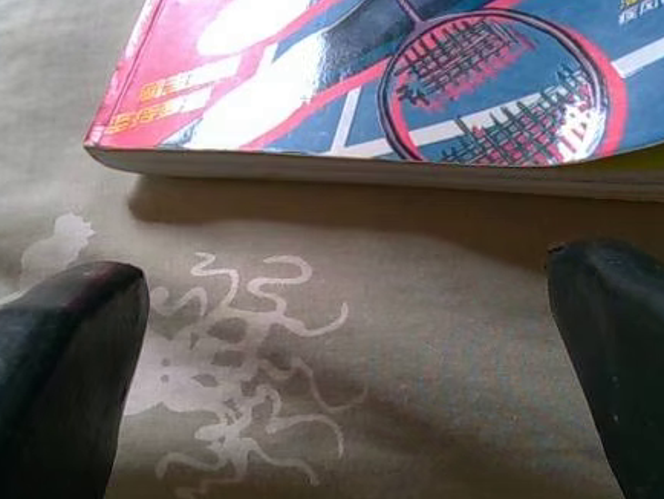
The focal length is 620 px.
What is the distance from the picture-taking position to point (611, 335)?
0.258 feet

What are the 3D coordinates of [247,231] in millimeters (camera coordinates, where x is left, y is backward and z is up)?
(20, -146, 4)

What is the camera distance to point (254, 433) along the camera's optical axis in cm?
13.4

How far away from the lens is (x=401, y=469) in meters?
0.12

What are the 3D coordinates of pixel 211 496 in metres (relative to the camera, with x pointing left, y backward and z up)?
(0.028, -0.141, -0.057)

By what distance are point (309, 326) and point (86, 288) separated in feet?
0.20

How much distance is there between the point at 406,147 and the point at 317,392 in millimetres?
54

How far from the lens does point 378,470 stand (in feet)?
0.41

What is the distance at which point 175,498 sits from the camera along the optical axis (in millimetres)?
144

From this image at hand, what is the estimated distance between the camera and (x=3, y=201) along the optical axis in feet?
0.60

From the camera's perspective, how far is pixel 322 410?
0.421 ft

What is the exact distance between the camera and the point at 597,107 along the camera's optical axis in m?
0.11

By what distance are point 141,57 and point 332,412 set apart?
107 millimetres

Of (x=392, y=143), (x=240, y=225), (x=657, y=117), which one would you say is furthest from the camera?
(x=240, y=225)

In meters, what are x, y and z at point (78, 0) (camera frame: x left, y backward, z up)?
(0.086, -0.207, 0.084)

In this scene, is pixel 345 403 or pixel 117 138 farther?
pixel 117 138

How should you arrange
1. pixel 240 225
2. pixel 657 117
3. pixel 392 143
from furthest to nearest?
pixel 240 225 > pixel 392 143 > pixel 657 117

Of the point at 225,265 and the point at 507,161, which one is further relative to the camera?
the point at 225,265

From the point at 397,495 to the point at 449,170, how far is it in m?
0.07

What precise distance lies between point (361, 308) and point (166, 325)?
0.05 m

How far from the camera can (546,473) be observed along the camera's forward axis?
0.371 feet
